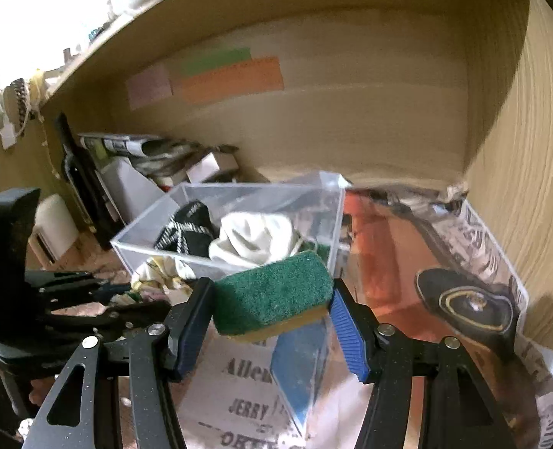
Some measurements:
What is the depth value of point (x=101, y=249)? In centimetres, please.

38.4 centimetres

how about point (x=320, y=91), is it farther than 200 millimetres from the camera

yep

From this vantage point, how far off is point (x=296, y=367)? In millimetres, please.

175 millimetres

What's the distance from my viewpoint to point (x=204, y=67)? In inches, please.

14.1 inches

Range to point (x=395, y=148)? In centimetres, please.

34.5 centimetres

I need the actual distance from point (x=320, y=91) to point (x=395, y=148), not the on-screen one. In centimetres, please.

15.3 centimetres

